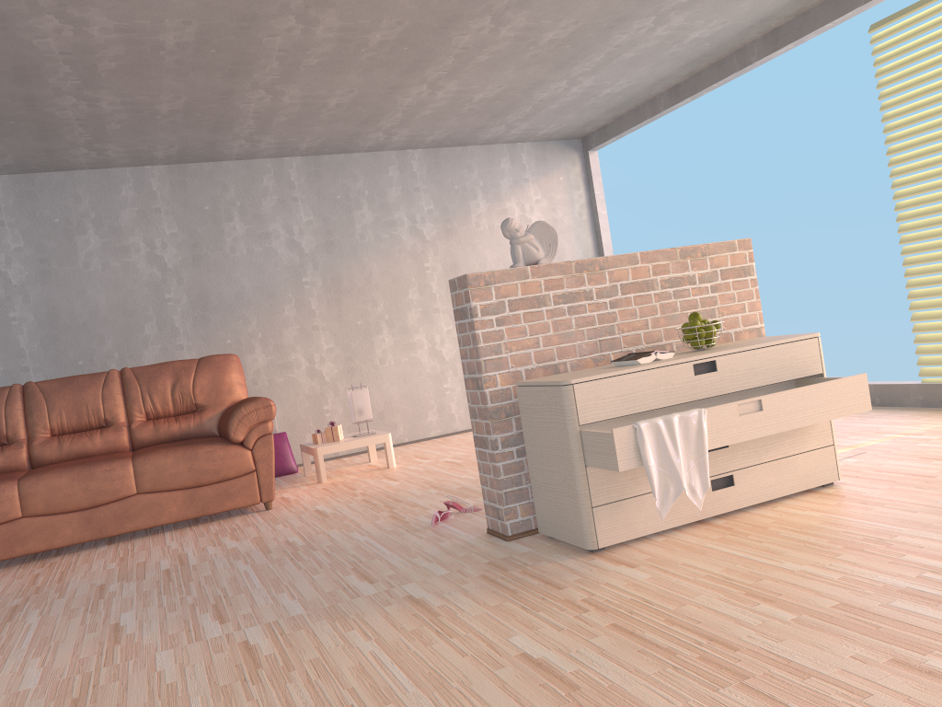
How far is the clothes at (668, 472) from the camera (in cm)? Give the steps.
Endpoints: (679, 412), (700, 511)
Actual size: about 33.9 cm
Apparent size = sqrt((700 - 679)^2 + (511 - 412)^2) = 101 px
Focal length: about 820 px
Depth = focal length * actual size / apparent size = 820 * 33.9 / 101 = 275.2 cm
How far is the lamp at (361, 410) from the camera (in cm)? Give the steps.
Endpoints: (358, 386), (366, 434)
Actual size: about 34.3 cm
Apparent size = sqrt((366 - 358)^2 + (434 - 386)^2) = 49 px
Depth = focal length * actual size / apparent size = 820 * 34.3 / 49 = 574.0 cm
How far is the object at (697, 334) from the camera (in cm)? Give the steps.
Endpoints: (678, 335), (722, 328)
Actual size: about 18.0 cm
Apparent size = sqrt((722 - 678)^2 + (335 - 328)^2) = 45 px
Depth = focal length * actual size / apparent size = 820 * 18.0 / 45 = 328.0 cm
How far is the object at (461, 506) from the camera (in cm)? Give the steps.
Endpoints: (444, 500), (480, 511)
Actual size: about 17.7 cm
Apparent size = sqrt((480 - 444)^2 + (511 - 500)^2) = 38 px
Depth = focal length * actual size / apparent size = 820 * 17.7 / 38 = 381.9 cm
